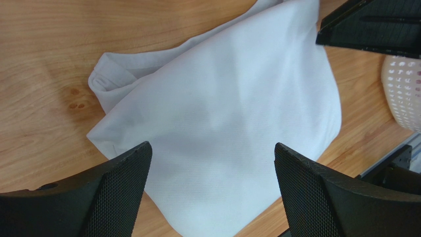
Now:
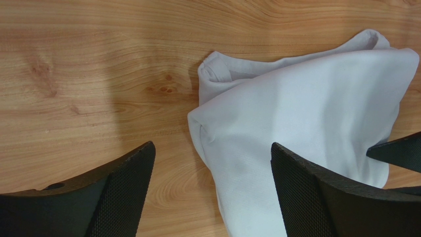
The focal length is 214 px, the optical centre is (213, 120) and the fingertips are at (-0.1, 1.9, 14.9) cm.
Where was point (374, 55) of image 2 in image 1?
[286, 9]
